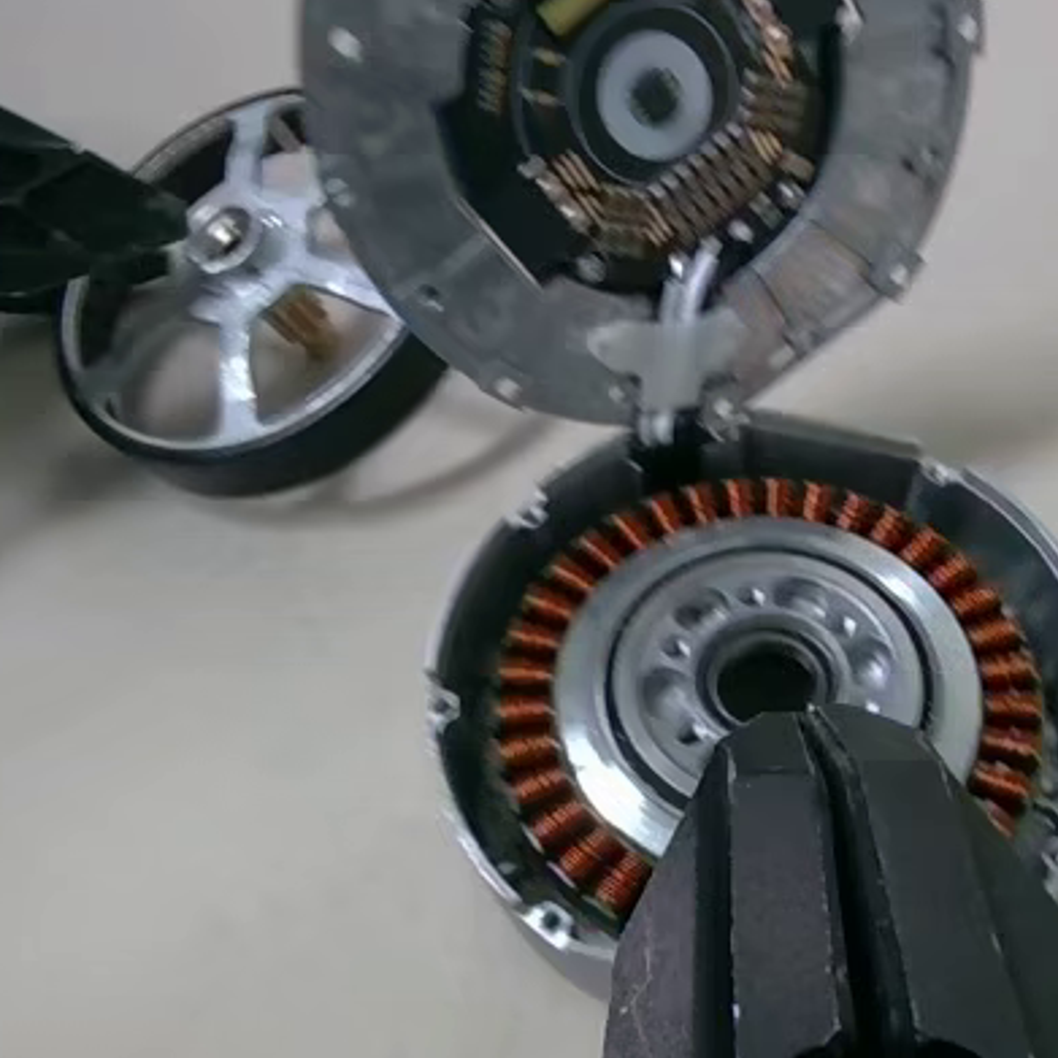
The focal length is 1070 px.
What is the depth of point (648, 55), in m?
0.145
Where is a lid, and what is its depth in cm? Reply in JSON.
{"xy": [626, 196], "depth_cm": 15.4}
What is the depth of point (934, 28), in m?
0.150
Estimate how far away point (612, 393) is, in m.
0.165
